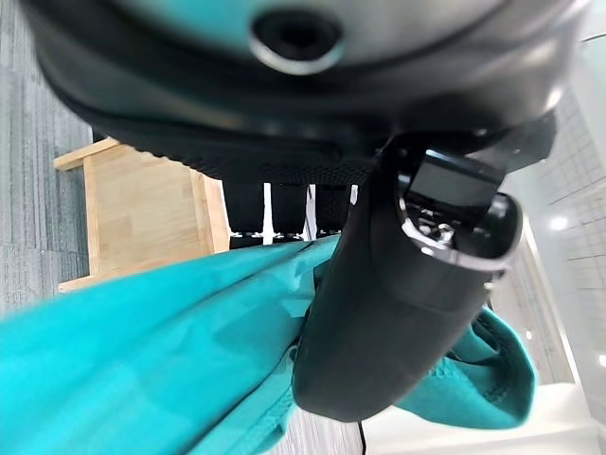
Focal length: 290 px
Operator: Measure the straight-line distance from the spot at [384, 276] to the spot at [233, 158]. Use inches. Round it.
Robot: Around 2 in
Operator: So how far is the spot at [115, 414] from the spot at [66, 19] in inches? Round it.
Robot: Around 5 in
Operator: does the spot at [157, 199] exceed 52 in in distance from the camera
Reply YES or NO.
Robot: NO
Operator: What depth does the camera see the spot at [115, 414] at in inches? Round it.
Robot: Around 4 in
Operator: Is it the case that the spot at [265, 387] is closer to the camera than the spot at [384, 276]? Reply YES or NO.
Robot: NO
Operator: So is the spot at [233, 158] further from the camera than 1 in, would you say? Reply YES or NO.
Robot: YES
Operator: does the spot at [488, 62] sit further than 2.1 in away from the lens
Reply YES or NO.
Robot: NO
